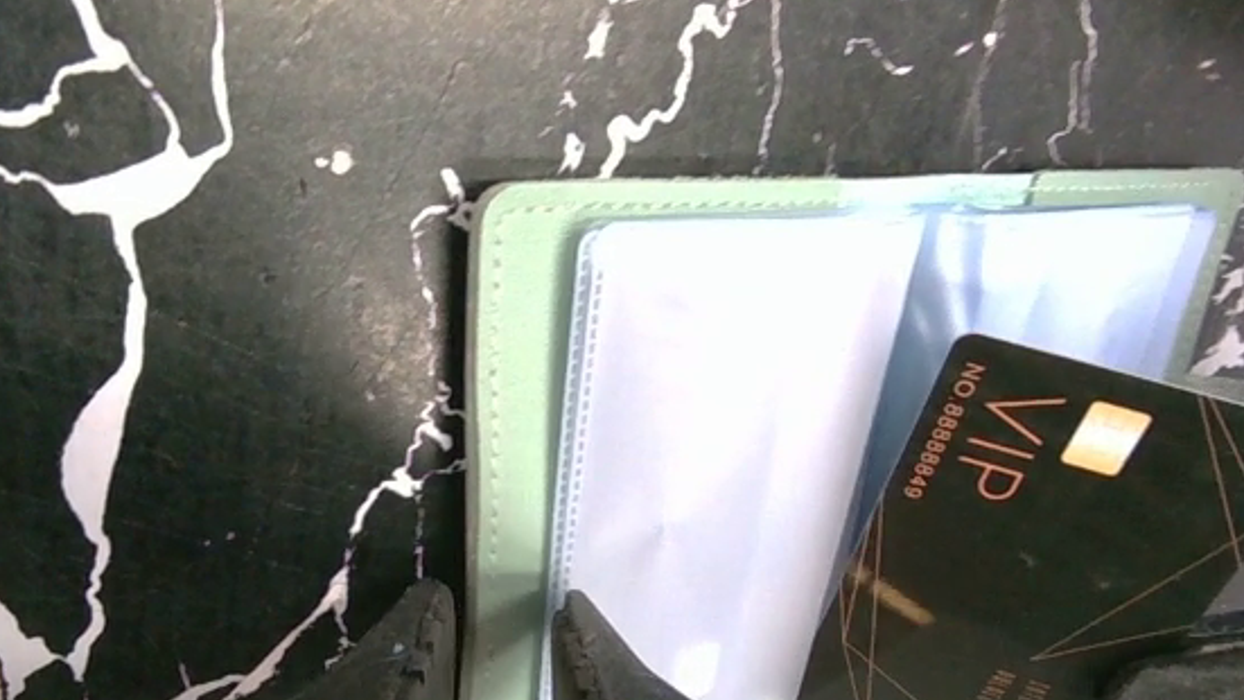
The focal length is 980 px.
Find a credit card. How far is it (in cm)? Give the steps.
Pixel: (1091, 486)
Endpoints: (884, 494), (1179, 631)
Size in the image = √((1179 − 884)² + (631 − 494)²) = 325 px
Physical size ≈ 5.1 cm
Depth = focal length × physical size / size in the image = 980 × 5.1 / 325 = 15.4 cm
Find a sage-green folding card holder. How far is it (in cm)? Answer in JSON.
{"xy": [540, 215], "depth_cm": 12.9}
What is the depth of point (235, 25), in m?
0.11
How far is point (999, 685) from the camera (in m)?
0.17
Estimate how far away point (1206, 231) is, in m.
0.19
